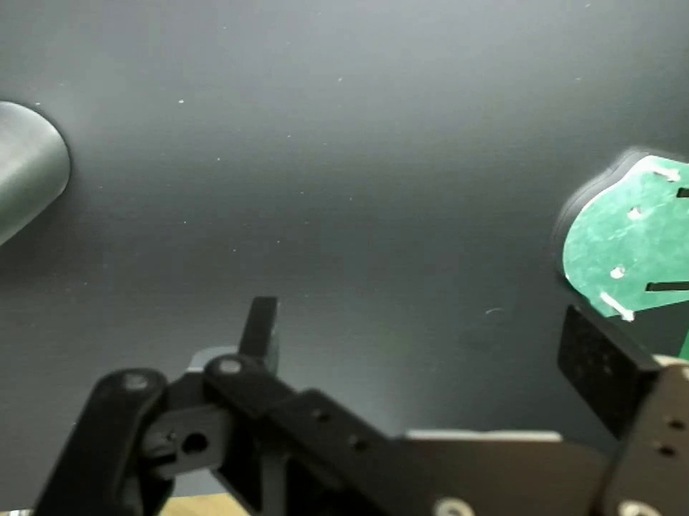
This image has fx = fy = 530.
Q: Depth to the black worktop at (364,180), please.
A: 20.9 in.
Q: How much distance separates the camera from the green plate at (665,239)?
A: 23.7 in.
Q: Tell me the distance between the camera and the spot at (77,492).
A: 3.1 in.
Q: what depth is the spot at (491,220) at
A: 22.7 in.
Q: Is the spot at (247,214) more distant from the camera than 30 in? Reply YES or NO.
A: NO.
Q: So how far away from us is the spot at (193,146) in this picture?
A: 19.1 in.
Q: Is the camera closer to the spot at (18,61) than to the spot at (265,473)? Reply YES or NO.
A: NO.
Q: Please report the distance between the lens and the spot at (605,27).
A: 20.1 in.
